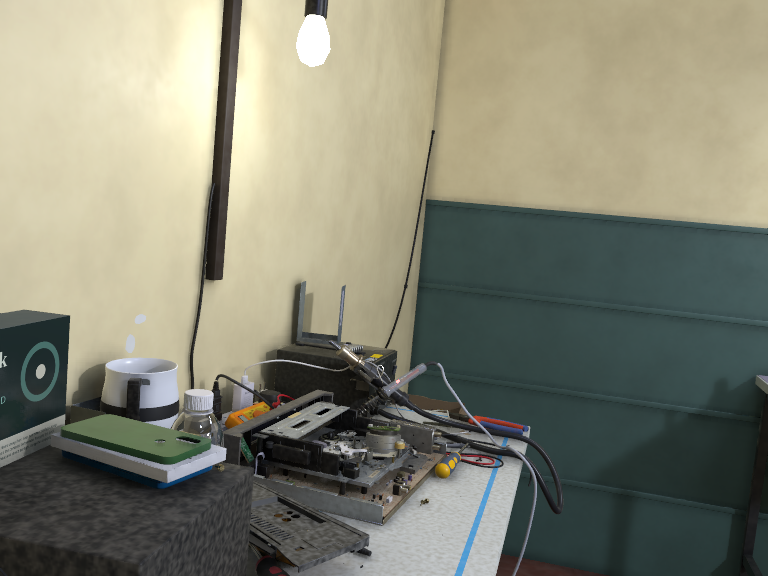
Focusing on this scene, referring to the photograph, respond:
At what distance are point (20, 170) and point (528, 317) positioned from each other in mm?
1938

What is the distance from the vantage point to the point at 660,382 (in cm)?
250.8

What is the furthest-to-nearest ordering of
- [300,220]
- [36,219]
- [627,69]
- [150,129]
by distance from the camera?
[627,69]
[300,220]
[150,129]
[36,219]

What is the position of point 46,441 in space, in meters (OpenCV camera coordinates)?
(-0.391, 0.178, 0.853)

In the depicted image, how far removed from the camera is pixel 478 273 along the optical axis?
2639 millimetres

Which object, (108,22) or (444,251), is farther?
(444,251)

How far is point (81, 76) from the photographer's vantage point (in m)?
1.04

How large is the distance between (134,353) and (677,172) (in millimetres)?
1920

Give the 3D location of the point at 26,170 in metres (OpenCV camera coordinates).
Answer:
(-0.469, -0.154, 0.965)

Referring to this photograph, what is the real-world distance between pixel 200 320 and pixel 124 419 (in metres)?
0.54

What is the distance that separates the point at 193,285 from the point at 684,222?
1.75 m

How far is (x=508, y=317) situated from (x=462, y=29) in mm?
1030

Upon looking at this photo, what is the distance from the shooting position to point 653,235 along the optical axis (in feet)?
8.13

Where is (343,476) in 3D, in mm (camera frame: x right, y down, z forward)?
(-64, 299, 1169)

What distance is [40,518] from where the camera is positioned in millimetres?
670

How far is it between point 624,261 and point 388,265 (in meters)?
0.82

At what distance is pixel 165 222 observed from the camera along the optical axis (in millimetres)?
1255

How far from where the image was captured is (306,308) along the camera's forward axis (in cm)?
182.7

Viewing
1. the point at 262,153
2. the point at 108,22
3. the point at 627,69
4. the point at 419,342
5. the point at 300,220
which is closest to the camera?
the point at 108,22

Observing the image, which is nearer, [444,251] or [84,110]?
[84,110]

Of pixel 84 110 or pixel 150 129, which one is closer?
pixel 84 110

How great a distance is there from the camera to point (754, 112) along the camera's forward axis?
93.60 inches

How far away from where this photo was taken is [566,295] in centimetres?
256.7
